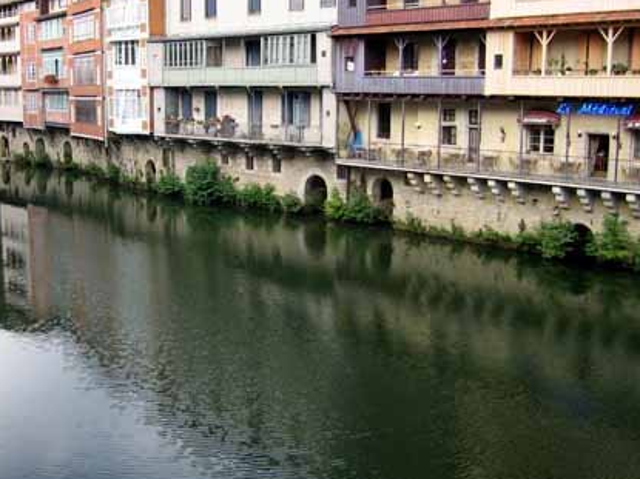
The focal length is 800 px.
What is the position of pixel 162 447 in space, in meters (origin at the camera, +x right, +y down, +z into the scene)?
(-3.32, 4.39, 17.00)

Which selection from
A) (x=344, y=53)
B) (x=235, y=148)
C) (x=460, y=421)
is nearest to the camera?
(x=460, y=421)

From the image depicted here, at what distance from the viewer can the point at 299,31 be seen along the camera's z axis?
3969cm

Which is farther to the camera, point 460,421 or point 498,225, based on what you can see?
point 498,225

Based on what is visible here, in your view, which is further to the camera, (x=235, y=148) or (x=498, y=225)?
(x=235, y=148)

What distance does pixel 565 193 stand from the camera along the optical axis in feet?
101

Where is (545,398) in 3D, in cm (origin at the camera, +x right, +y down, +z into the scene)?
(538, 380, 1979)

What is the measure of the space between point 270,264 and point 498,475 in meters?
17.9

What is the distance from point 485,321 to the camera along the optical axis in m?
25.5

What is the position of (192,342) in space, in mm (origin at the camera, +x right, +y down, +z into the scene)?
(-3706, 2983, 23217)

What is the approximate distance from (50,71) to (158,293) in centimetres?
4055

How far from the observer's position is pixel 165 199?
159 feet

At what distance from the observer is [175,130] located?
4784 centimetres

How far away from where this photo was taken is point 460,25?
107 feet

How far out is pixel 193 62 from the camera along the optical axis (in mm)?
46107

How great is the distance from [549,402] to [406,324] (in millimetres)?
6442

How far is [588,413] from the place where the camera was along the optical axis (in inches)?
746

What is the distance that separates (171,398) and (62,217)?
2713 cm

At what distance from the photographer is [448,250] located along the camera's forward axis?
111ft

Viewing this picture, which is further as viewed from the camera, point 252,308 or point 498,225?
point 498,225

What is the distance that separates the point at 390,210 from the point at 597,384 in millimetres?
18586

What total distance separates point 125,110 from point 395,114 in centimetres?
2171

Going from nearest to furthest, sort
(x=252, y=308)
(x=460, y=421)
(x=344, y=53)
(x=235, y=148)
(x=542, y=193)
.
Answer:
1. (x=460, y=421)
2. (x=252, y=308)
3. (x=542, y=193)
4. (x=344, y=53)
5. (x=235, y=148)
